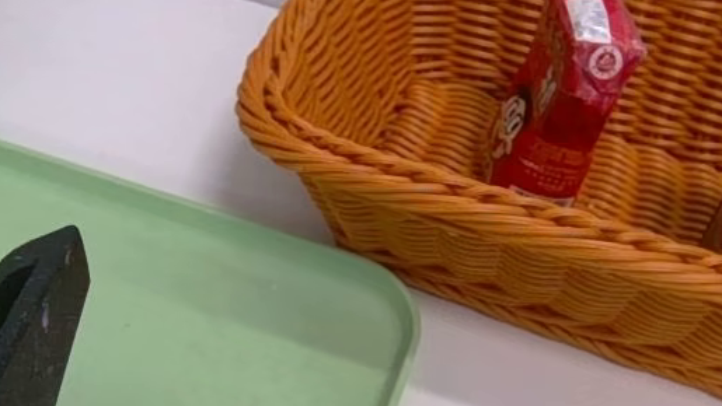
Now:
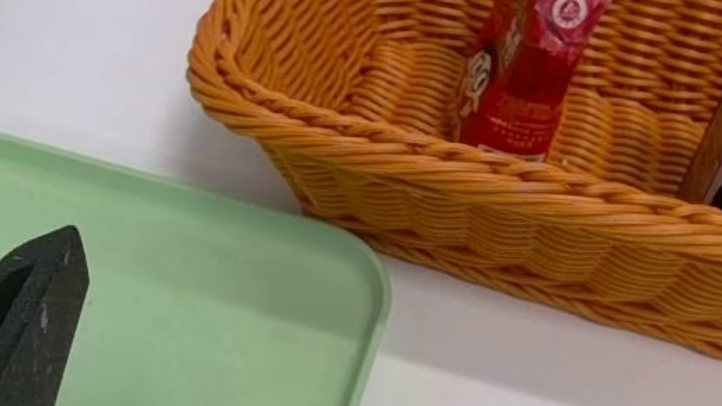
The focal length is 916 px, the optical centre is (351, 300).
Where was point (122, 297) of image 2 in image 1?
[157, 320]
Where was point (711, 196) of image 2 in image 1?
out of view
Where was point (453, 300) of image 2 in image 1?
[479, 335]
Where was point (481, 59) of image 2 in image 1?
[515, 103]
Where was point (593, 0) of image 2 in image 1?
[629, 53]
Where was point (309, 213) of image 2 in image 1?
[342, 245]
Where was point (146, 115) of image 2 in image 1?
[189, 144]
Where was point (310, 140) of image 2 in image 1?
[353, 177]
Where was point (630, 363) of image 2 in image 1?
[649, 405]
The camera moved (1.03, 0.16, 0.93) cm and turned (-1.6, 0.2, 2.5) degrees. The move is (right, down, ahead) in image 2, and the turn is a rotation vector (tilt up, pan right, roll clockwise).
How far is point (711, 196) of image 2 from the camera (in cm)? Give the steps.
Match in image 1: out of view, so can't triangulate
Depth by eye ≈ 32.2 cm
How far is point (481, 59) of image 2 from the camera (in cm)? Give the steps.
Match in image 1: (515, 103)
Lens distortion: small
Corrected for the turn = (515, 103) rotated by (1.6, -0.2, -2.5) degrees = (503, 69)
Shift in x = 503 − 481 = 22 px
Pixels from centre = 503 − 351 = 152 px
Depth = (focal length × move right − pixels from centre × move ahead) ÷ shift = (916 × 1.03 − 152 × 0.93) ÷ 22 = (943.48 − 141.36) ÷ 22 = 802.12 ÷ 22 = 36.5 cm
